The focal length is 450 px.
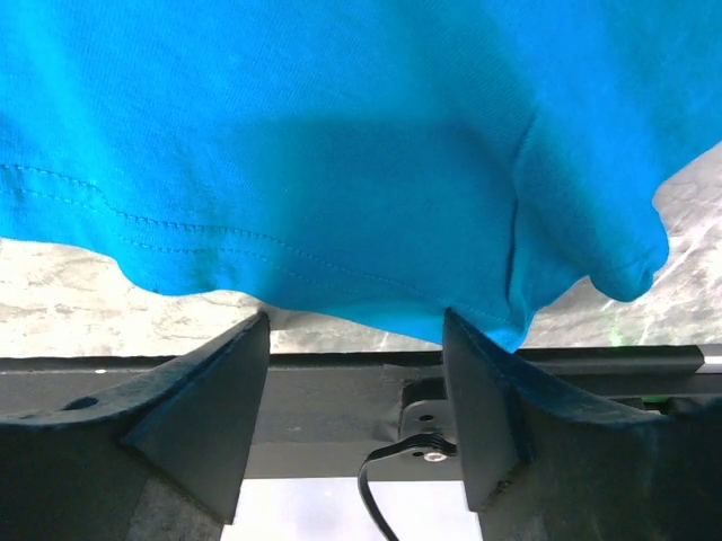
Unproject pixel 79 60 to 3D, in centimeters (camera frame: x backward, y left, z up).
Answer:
(-8.4, 5.5, 4.0)

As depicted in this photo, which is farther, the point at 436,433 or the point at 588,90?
the point at 436,433

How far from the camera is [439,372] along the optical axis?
0.175m

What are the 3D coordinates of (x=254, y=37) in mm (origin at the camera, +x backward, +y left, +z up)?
(-83, 22, 43)

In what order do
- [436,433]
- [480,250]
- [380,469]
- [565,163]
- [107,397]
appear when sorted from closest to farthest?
1. [107,397]
2. [565,163]
3. [480,250]
4. [436,433]
5. [380,469]

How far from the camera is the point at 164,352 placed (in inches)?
6.42

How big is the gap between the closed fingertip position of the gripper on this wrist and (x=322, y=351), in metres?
0.022

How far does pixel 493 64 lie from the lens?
0.086m

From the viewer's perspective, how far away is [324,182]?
107 millimetres

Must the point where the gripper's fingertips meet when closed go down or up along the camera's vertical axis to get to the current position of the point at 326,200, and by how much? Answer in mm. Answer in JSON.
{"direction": "up", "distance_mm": 35}

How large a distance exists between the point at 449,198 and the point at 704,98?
5.8cm

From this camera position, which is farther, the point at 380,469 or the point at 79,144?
the point at 380,469

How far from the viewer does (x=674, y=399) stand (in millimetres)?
176

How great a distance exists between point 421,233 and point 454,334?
3.3cm

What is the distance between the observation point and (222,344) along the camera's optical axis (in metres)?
0.111

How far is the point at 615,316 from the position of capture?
15.3 centimetres

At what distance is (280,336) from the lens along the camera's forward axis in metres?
0.156

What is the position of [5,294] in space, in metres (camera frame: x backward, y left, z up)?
(-0.138, 0.115, -0.008)

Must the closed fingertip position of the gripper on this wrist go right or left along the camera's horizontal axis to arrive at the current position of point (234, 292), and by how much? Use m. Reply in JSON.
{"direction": "left", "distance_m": 0.037}

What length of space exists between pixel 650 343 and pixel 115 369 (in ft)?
0.666

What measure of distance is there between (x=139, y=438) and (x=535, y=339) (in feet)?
0.442

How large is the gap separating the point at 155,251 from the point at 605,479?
109mm

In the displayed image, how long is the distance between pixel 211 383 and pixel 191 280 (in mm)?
36

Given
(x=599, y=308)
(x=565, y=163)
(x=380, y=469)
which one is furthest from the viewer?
(x=380, y=469)

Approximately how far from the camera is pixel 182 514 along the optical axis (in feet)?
0.275

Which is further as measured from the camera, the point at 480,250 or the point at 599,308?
the point at 599,308

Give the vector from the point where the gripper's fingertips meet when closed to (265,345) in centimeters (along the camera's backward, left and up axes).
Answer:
(0.4, 2.9, -0.7)
